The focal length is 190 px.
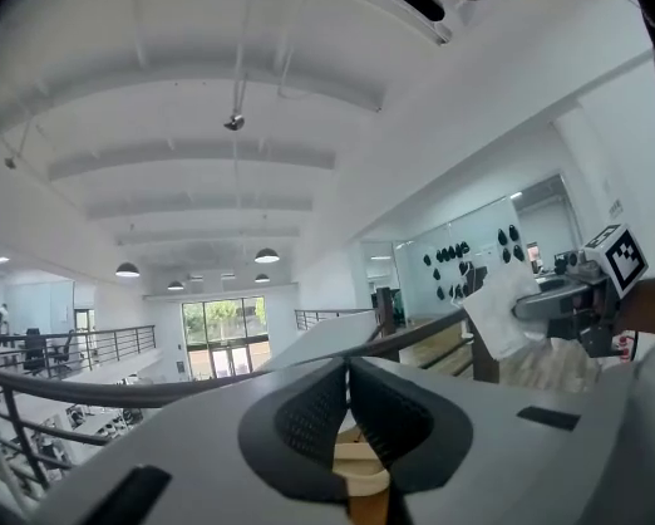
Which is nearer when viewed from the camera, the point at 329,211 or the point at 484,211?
the point at 484,211

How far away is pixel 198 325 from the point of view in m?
6.22

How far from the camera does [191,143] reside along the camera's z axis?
2.33m

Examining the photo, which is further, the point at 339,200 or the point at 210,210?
the point at 210,210

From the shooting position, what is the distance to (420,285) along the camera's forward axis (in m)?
3.85

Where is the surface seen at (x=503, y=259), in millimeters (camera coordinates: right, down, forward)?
(2769, -66, 2283)

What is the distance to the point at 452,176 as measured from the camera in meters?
1.46

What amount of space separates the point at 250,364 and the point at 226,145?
6.80m

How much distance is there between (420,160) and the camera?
1.61m

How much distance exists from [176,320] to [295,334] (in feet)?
15.03

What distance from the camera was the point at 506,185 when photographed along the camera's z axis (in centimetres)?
176.7

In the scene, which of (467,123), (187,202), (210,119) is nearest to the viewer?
(467,123)

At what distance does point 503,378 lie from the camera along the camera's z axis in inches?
52.73

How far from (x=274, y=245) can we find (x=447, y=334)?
5.46 metres

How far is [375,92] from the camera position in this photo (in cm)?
189.5

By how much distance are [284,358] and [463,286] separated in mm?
3215

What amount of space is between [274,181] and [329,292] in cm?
270.8

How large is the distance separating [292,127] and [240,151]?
0.94 metres

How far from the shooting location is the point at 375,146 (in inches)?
87.66

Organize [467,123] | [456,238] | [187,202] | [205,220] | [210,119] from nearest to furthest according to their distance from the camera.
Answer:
[467,123] → [210,119] → [456,238] → [187,202] → [205,220]

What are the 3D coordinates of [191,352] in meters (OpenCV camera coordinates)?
(-5.228, 3.348, 6.048)

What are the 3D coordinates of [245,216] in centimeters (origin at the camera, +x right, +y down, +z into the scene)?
(-204.8, -113.7, 451.2)

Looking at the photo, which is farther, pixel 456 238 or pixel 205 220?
pixel 205 220
